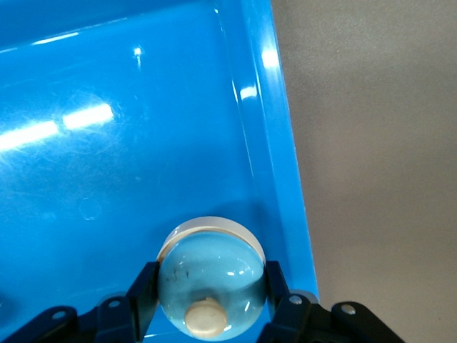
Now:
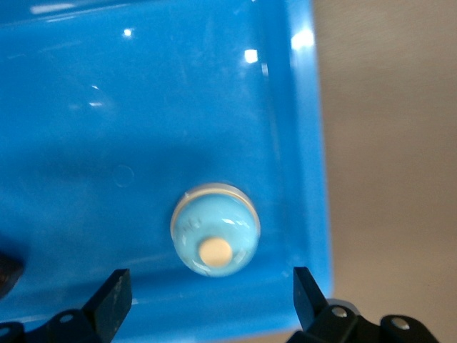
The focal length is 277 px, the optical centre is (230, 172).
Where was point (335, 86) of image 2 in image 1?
[314, 101]
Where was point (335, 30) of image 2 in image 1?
[310, 41]
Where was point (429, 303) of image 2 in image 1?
out of view
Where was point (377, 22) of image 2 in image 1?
[356, 29]
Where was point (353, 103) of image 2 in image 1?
[336, 119]
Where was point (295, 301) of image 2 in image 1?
on the gripper
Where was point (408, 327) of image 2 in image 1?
on the gripper
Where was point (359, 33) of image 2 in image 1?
[337, 42]
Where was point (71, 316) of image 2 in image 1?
on the gripper
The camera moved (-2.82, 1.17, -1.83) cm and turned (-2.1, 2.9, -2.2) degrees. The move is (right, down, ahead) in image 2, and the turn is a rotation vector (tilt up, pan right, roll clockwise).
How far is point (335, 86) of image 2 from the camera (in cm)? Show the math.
Match in image 1: (314, 101)
Lens distortion: small
Without the rotation = (314, 101) rotated by (2.1, -2.9, 2.2) degrees = (302, 94)
Shift in x = 302 - 335 = -33 px
Pixels from centre = 302 - 230 = 72 px
Depth = (focal length * move right - pixels from centre * move ahead) / shift = (277 * (-2.82) - 72 * (-1.83)) / (-33) = (-781.14 - (-131.76)) / (-33) = -649.38 / (-33) = 19.7 cm
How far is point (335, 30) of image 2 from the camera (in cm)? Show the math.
Match in image 1: (310, 41)
Lens distortion: small
Without the rotation = (310, 41) rotated by (2.1, -2.9, 2.2) degrees = (301, 33)
Shift in x = 301 - 335 = -34 px
Pixels from centre = 301 - 230 = 71 px
Depth = (focal length * move right - pixels from centre * move ahead) / shift = (277 * (-2.82) - 71 * (-1.83)) / (-34) = (-781.14 - (-129.93)) / (-34) = -651.21 / (-34) = 19.2 cm
